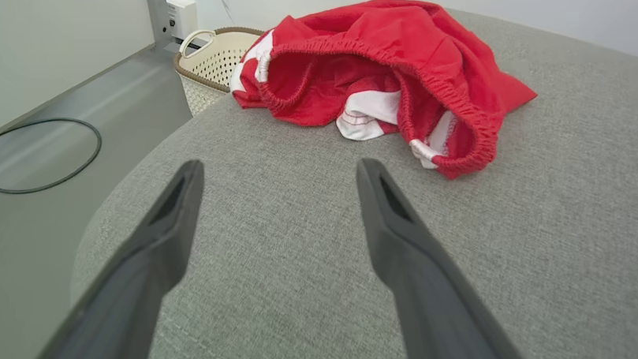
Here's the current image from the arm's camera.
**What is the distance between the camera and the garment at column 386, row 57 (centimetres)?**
Somewhere near 22.6 cm.

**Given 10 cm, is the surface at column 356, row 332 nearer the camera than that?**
no

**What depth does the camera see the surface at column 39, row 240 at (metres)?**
Estimated at 0.567 m.

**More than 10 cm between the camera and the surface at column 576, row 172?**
yes

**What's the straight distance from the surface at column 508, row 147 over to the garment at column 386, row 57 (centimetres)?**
They're about 9.6 cm apart.

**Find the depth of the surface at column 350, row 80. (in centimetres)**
Roughly 25.2 cm.

